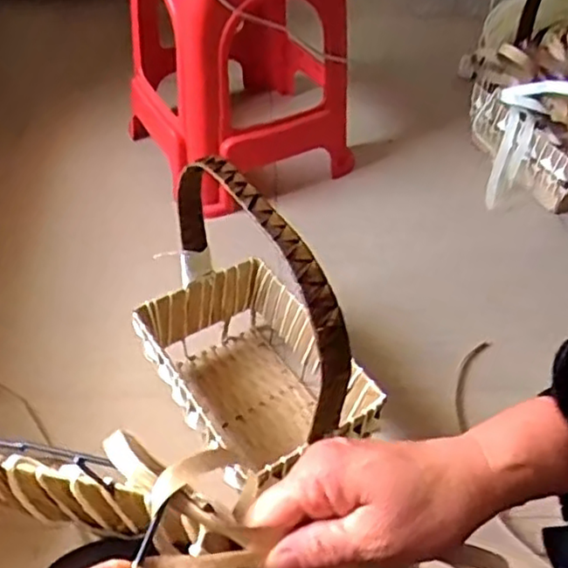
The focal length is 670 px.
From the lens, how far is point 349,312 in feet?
4.110

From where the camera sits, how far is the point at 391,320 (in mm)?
1258

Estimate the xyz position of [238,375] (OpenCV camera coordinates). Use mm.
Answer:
(-76, 154, 1133)

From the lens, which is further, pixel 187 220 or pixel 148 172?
pixel 148 172

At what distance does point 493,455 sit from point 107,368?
918 millimetres

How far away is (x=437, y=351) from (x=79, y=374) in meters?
0.656

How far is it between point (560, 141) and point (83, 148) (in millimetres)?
1159

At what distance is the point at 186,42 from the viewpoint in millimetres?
1254

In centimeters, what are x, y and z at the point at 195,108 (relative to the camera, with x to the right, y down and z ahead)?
(-17.2, -33.9, 129.8)

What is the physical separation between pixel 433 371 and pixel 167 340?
521mm

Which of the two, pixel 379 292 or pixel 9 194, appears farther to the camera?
pixel 9 194

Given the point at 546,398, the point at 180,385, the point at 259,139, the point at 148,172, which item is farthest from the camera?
the point at 148,172

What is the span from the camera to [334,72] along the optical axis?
4.637ft

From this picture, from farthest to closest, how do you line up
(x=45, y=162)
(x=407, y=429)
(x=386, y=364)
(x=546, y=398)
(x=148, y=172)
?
(x=45, y=162) → (x=148, y=172) → (x=386, y=364) → (x=407, y=429) → (x=546, y=398)

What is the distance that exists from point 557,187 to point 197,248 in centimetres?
83.8

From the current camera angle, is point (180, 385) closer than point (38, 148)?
Yes

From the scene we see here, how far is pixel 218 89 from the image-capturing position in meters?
1.259

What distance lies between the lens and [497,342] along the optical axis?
1.239 meters

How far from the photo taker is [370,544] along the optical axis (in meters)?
0.314

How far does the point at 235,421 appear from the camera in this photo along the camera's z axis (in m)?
1.070

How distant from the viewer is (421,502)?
313mm

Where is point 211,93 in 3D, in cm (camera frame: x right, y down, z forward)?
(-13.7, -35.9, 126.2)

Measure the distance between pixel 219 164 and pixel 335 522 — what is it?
2.006 ft
